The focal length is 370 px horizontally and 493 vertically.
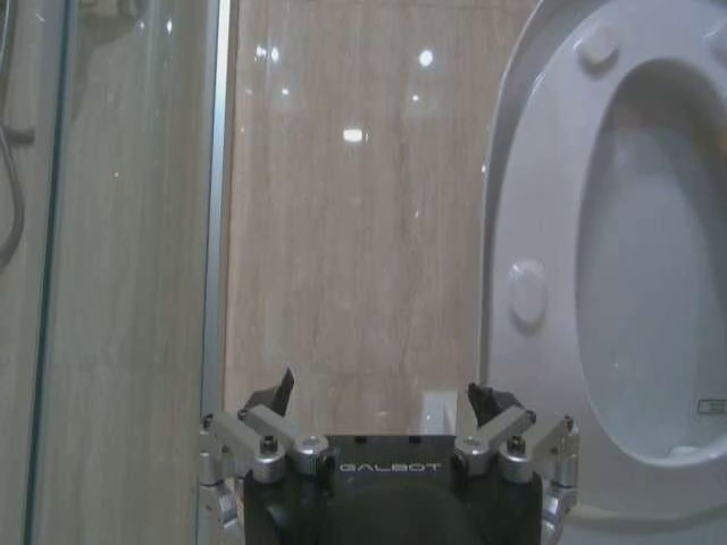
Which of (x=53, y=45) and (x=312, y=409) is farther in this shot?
(x=312, y=409)

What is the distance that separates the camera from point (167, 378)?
2.101ft

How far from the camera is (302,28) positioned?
2.617ft

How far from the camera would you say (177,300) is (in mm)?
664

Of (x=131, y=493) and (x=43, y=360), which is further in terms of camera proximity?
(x=131, y=493)

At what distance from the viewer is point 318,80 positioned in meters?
0.782

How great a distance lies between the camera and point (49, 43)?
1.202ft

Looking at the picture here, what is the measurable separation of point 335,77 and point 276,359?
45.7 centimetres

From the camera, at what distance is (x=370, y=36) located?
0.797 meters

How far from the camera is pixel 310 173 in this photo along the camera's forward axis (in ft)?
2.467

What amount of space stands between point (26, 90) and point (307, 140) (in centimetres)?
59.9

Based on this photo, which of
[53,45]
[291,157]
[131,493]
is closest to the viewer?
[53,45]

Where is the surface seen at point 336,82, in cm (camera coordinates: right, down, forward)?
(-6.1, -31.4, 78.2)

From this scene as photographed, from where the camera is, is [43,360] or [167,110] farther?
[167,110]

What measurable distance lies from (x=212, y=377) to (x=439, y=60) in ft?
2.204

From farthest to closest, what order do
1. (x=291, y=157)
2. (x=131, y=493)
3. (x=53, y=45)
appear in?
(x=291, y=157)
(x=131, y=493)
(x=53, y=45)

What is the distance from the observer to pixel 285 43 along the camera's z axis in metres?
0.793

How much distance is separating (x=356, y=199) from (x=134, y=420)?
493 millimetres

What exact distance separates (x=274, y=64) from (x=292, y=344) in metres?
0.451

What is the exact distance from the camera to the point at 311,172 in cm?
75.3

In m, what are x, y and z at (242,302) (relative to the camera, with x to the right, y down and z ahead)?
(-0.238, 0.035, 0.710)

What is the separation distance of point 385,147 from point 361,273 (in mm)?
207

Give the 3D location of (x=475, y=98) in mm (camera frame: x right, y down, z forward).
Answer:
(235, -289, 782)
